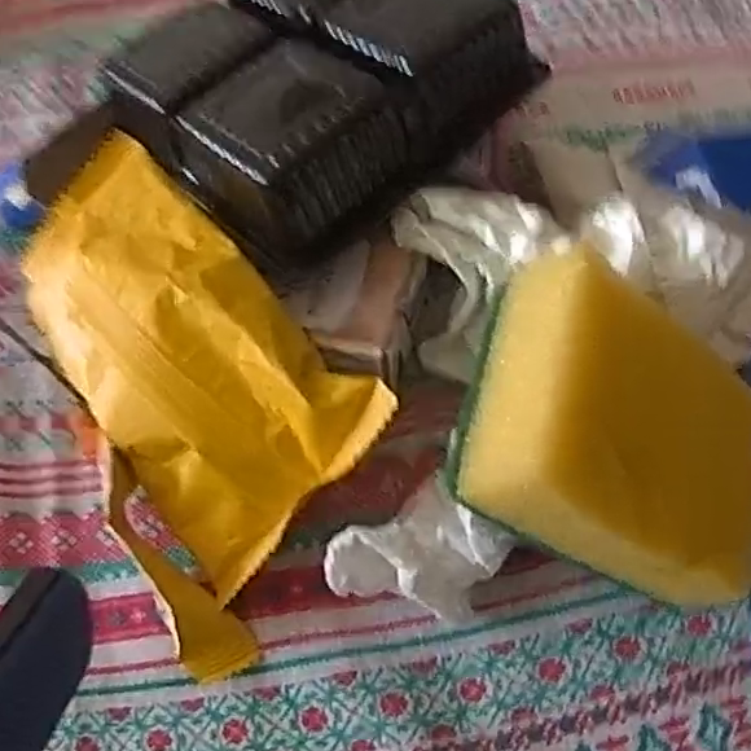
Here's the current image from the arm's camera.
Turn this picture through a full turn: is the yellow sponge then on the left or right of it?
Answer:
Right.
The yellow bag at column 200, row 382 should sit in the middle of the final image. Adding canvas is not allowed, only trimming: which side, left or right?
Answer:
Right.
